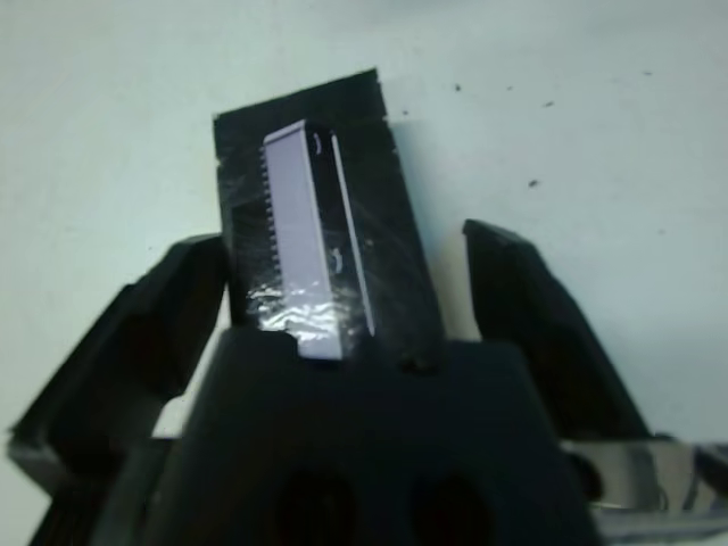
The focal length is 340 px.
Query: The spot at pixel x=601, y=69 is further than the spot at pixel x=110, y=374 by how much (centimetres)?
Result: 5.1
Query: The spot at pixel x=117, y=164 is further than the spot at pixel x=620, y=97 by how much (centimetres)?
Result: 2.7
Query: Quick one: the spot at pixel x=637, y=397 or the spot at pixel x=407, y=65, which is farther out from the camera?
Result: spot at pixel x=407, y=65
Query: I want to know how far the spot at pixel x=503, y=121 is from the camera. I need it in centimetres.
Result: 12.1
